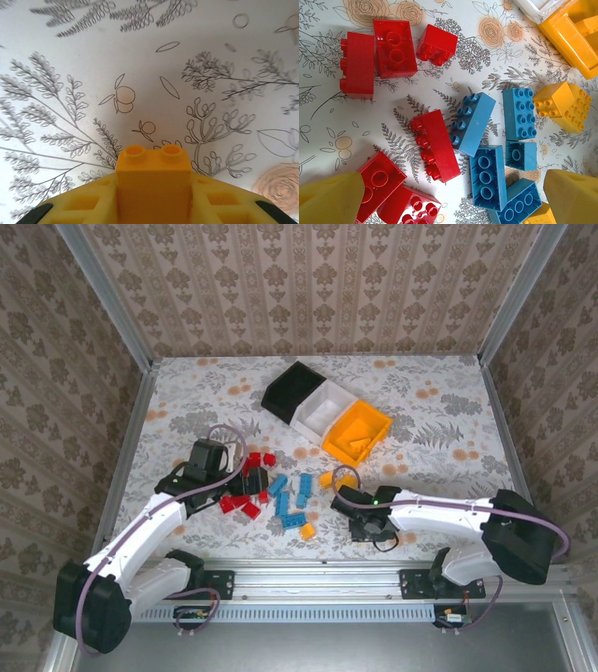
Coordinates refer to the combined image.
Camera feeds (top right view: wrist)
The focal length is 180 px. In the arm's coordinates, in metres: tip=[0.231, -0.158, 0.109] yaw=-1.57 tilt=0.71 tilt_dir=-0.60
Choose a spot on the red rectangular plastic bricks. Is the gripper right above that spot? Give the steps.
Red rectangular plastic bricks: pixel (434, 144)
Going straight down, the gripper lands at: (410, 157)
Offset right in the image ≈ 0.014 m
Offset up in the image ≈ 0.014 m
Image right, in the arm's axes = (cos(yaw), sin(yaw)) = (cos(-1.57), sin(-1.57)) = (0.001, -1.000)
Image up, in the arm's axes = (-sin(yaw), cos(yaw)) = (1.000, 0.001)
Move = offset right × image right + offset up × image up = 0.014 × (0.001, -1.000) + 0.014 × (1.000, 0.001) = (0.014, -0.014) m
Target = tip + move = (0.231, -0.158) + (0.014, -0.014) = (0.245, -0.172) m
Distance to move = √(0.014² + (-0.014)²) = 0.01980 m
Lined up (within 0.02 m)? 0.01980 < 0.02, so yes
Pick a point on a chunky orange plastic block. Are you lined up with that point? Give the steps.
Chunky orange plastic block: pixel (563, 105)
Going straight down, the gripper lands at: (410, 157)
Offset right in the image ≈ 0.191 m
Offset up in the image ≈ 0.058 m
Image right, in the arm's axes = (cos(yaw), sin(yaw)) = (cos(-1.57), sin(-1.57)) = (0.001, -1.000)
Image up, in the arm's axes = (-sin(yaw), cos(yaw)) = (1.000, 0.001)
Move = offset right × image right + offset up × image up = 0.191 × (0.001, -1.000) + 0.058 × (1.000, 0.001) = (0.058, -0.191) m
Target = tip + move = (0.231, -0.158) + (0.058, -0.191) = (0.289, -0.349) m
Distance to move = √(0.058² + (-0.191)²) = 0.200 m
Lined up (within 0.02 m)? 0.200 ≥ 0.02, so no
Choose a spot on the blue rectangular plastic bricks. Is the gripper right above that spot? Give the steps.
Blue rectangular plastic bricks: pixel (474, 121)
Going straight down, the gripper lands at: (410, 157)
Offset right in the image ≈ 0.054 m
Offset up in the image ≈ 0.035 m
Image right, in the arm's axes = (cos(yaw), sin(yaw)) = (cos(-1.57), sin(-1.57)) = (0.001, -1.000)
Image up, in the arm's axes = (-sin(yaw), cos(yaw)) = (1.000, 0.001)
Move = offset right × image right + offset up × image up = 0.054 × (0.001, -1.000) + 0.035 × (1.000, 0.001) = (0.035, -0.054) m
Target = tip + move = (0.231, -0.158) + (0.035, -0.054) = (0.266, -0.212) m
Distance to move = √(0.035² + (-0.054)²) = 0.064 m
Lined up (within 0.02 m)? 0.064 ≥ 0.02, so no
